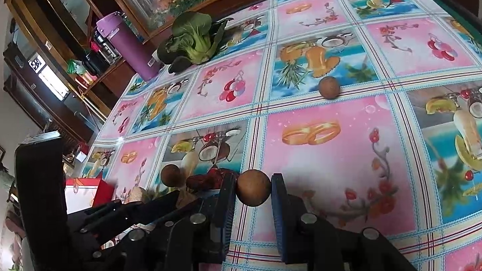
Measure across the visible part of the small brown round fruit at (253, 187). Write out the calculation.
True span ≈ 2.1 cm
Opposite edges: (251, 206), (255, 169)
Span in pixels = sqrt((255 - 251)^2 + (206 - 169)^2) = 37 px
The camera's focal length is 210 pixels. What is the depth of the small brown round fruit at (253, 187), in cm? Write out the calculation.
Depth = focal length * true span / span in pixels = 210 * 2.1 / 37 = 11.9 cm
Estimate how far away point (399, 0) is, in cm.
25.1
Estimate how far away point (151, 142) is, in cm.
29.1
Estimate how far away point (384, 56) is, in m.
0.199
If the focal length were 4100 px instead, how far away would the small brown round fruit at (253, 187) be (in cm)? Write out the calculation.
Depth = focal length * true span / span in pixels = 4100 * 2.1 / 37 = 232.7 cm
